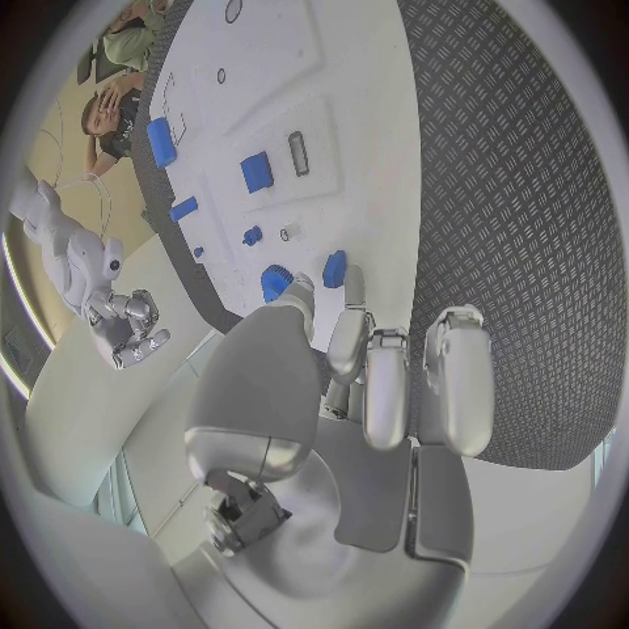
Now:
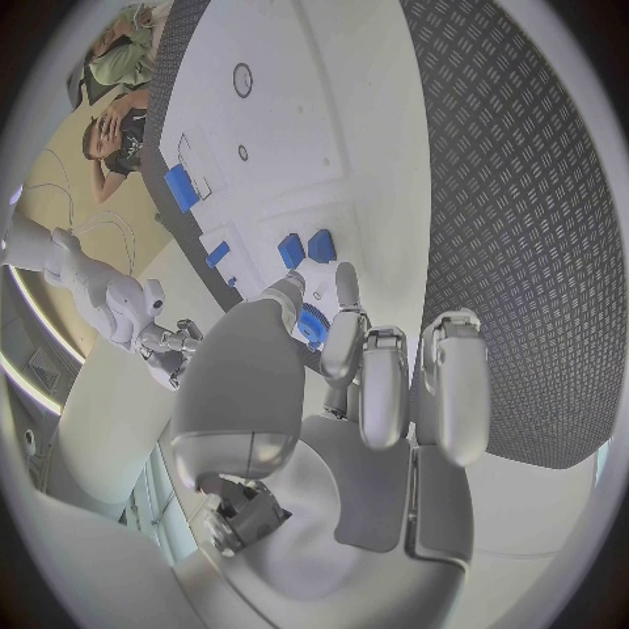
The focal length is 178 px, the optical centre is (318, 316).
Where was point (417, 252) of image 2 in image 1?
[406, 143]
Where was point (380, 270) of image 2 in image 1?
[362, 179]
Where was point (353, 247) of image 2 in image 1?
[328, 150]
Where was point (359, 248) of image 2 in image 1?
[335, 150]
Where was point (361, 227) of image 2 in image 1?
[337, 123]
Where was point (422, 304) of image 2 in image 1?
[418, 225]
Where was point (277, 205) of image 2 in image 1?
[247, 124]
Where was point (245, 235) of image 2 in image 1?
[214, 182]
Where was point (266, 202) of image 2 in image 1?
[237, 125]
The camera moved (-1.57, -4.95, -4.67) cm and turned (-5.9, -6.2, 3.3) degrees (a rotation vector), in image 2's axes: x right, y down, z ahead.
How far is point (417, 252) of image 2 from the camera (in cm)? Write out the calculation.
Match in image 1: (406, 143)
Lens distortion: too large to triangulate
Depth by eye ≈ 10.4 cm
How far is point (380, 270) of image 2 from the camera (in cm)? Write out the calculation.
Match in image 1: (362, 179)
Lens distortion: too large to triangulate
Depth by eye ≈ 13.1 cm
